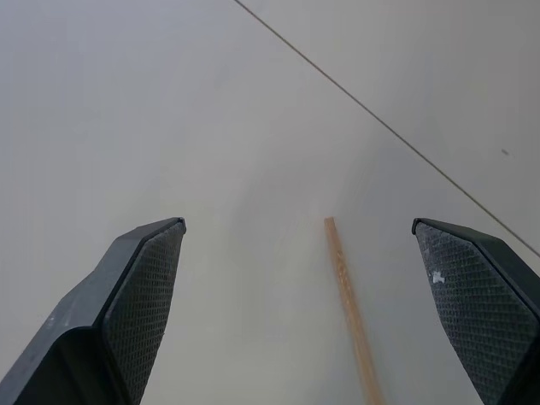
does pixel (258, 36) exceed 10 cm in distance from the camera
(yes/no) Yes
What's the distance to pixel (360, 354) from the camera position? 14.8 cm
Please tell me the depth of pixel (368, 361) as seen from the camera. 14.7 cm
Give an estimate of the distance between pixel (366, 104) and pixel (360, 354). 13.4 cm
